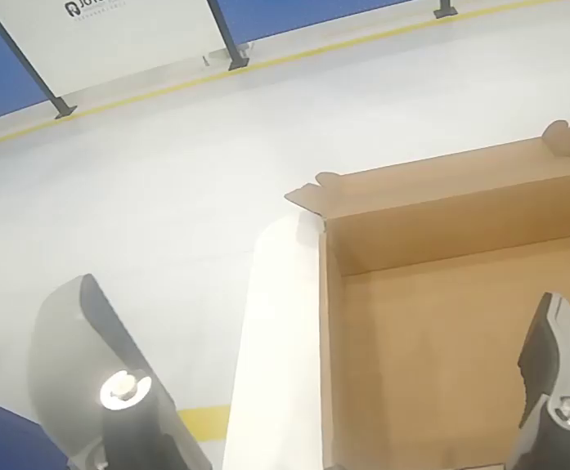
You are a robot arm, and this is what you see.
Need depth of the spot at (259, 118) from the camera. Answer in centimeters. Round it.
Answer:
Estimated at 237cm.
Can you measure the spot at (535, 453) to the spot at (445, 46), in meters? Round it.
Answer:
Just about 2.73m.
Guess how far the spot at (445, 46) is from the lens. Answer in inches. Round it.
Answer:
The camera is 92in from the spot at (445, 46).
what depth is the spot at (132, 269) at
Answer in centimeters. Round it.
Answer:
The camera is 176cm from the spot at (132, 269).
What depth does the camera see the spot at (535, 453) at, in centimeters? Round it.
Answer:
Its depth is about 6cm.
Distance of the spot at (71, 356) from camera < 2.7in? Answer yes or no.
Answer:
No.
